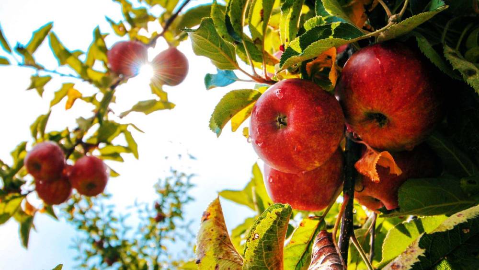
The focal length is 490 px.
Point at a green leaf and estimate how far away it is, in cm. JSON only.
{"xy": [319, 42], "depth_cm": 33.0}
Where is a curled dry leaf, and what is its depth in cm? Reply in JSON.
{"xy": [374, 161], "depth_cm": 35.0}
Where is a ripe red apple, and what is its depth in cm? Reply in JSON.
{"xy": [390, 96], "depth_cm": 35.7}
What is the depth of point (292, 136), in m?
0.37
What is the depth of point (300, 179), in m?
0.42
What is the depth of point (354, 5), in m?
0.38
